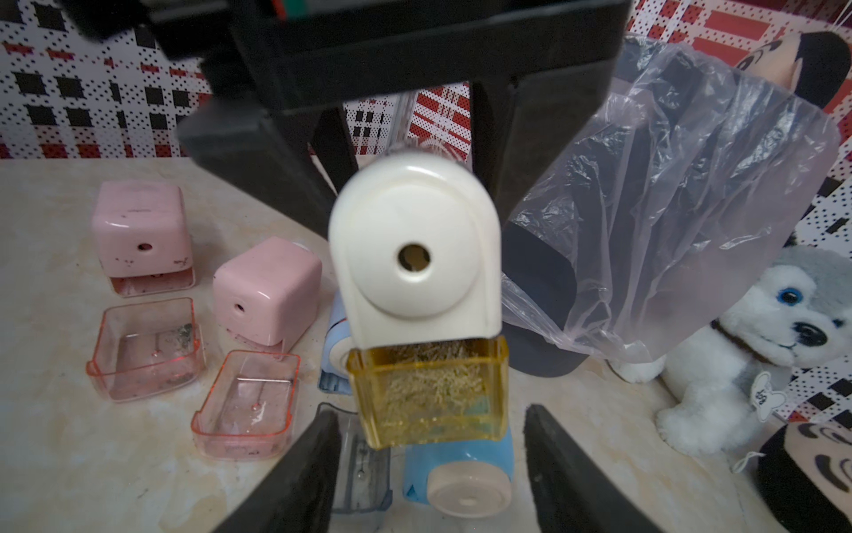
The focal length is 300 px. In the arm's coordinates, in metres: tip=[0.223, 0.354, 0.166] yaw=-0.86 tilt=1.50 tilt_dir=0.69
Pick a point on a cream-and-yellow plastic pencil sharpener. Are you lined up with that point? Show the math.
Cream-and-yellow plastic pencil sharpener: pixel (414, 259)
Where the gripper would land if lowered vertically: (431, 432)
Error right in the image ~ -0.019 m
Error up in the image ~ 0.013 m
Image right, in the arm's axes = (cos(yaw), sin(yaw)) = (cos(-0.86), sin(-0.86)) = (0.652, -0.758)
Image up, in the arm's axes = (-sin(yaw), cos(yaw)) = (0.758, 0.652)
Move = error right * image right + error up * image up = -0.019 * (0.652, -0.758) + 0.013 * (0.758, 0.652) = (-0.003, 0.023) m
New position = tip + move = (0.223, 0.354) + (-0.003, 0.023) = (0.220, 0.377) m
Distance to move = sqrt((-0.003)**2 + 0.023**2) = 0.023 m
Lined up (within 0.02 m)? 0.023 >= 0.02, so no
